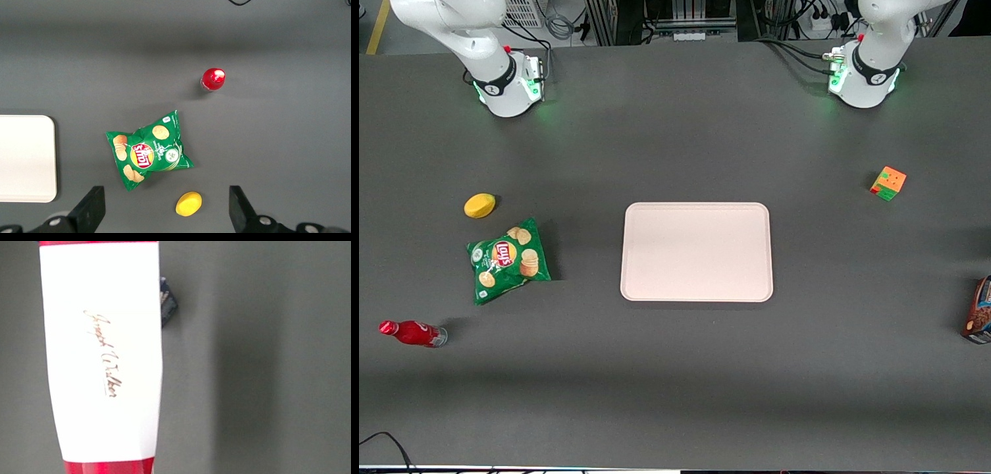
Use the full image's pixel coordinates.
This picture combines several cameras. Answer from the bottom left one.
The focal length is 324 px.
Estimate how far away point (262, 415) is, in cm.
41.5
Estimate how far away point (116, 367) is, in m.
0.105
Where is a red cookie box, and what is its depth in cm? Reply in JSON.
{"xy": [103, 361], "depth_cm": 10.5}
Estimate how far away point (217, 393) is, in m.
0.426
